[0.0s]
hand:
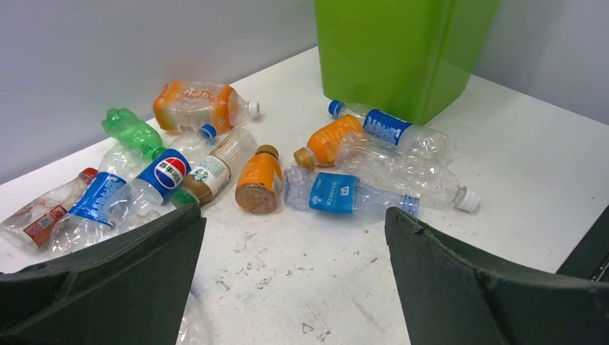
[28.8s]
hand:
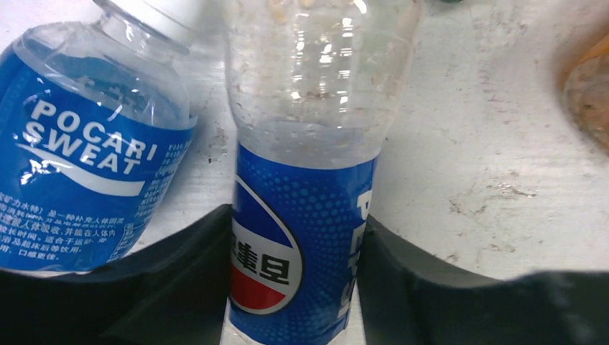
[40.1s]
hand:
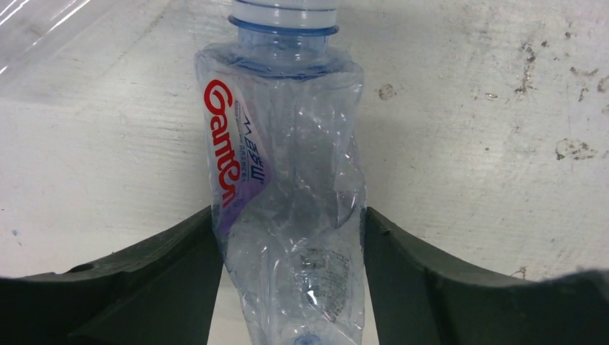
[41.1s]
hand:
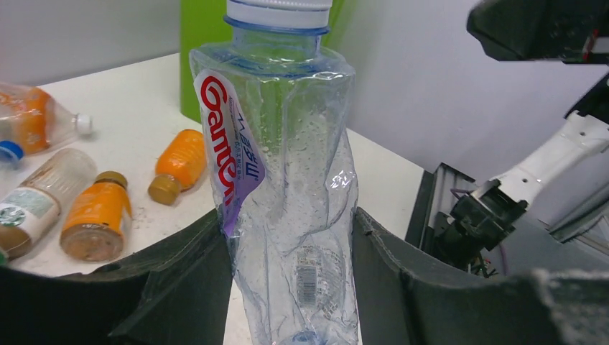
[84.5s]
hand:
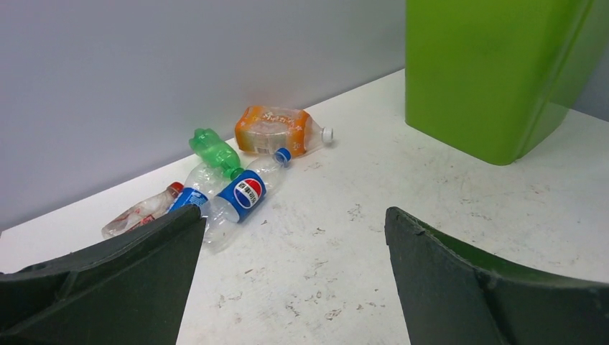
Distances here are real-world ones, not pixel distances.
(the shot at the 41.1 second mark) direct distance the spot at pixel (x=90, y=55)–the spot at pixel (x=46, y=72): 9 cm
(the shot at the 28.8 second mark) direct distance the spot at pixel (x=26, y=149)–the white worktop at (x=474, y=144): 17 cm
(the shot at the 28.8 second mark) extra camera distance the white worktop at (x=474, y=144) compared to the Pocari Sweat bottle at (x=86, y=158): 5 cm
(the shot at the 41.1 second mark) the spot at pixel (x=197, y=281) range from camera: 9 cm
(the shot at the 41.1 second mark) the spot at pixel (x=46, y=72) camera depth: 56 cm
